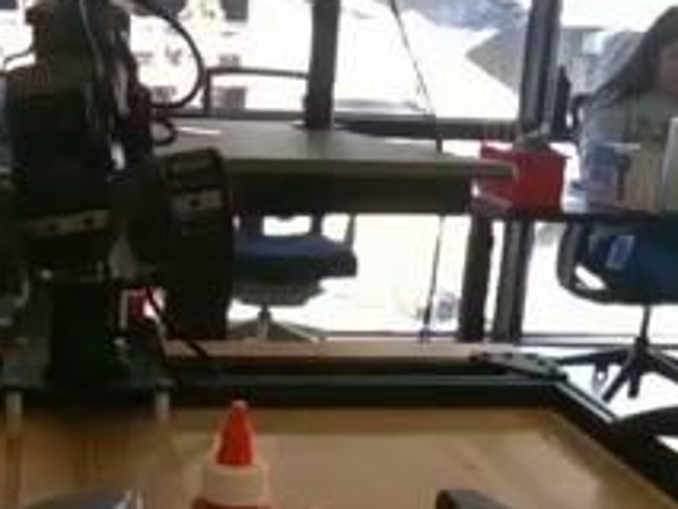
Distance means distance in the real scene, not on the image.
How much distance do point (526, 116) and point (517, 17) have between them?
0.337 metres

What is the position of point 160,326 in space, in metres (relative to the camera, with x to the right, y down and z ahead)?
(-0.153, 0.061, 0.865)

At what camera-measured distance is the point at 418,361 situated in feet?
2.885

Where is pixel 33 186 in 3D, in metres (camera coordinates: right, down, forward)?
(-0.173, -0.038, 0.569)

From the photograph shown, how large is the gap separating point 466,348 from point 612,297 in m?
2.452

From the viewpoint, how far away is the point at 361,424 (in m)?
0.764

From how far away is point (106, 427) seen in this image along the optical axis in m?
0.706

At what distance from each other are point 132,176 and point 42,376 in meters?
0.244

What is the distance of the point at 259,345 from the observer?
35.41 inches

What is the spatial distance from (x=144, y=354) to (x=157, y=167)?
0.819 ft

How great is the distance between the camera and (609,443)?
2.490ft

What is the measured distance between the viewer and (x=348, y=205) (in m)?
1.211

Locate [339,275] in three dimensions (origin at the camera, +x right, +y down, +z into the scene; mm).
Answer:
(-10, 62, 2901)

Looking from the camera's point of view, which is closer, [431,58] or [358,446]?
[358,446]

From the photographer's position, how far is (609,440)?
0.760 meters

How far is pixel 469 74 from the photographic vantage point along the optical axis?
147.32 inches

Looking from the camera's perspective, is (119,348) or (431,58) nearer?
(119,348)

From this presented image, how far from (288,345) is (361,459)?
224 millimetres

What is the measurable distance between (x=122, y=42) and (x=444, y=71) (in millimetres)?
3168

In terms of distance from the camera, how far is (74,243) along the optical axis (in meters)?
0.576
